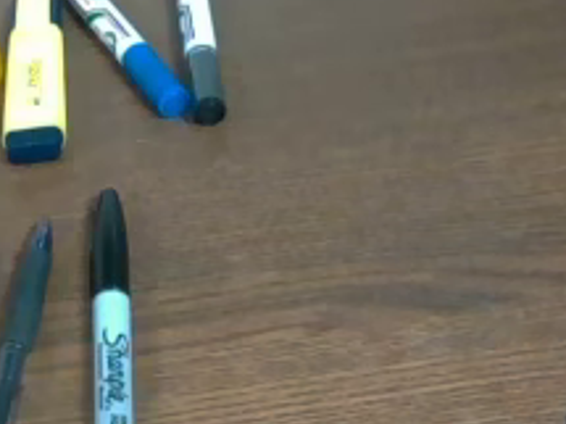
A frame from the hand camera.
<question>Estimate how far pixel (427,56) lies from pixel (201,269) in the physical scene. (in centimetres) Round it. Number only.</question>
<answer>16</answer>
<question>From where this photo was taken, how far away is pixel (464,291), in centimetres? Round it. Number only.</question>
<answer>30</answer>
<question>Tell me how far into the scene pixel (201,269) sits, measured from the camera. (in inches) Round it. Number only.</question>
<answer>12</answer>
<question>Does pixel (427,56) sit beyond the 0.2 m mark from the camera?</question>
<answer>Yes.</answer>
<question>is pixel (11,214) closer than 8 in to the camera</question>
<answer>No.</answer>
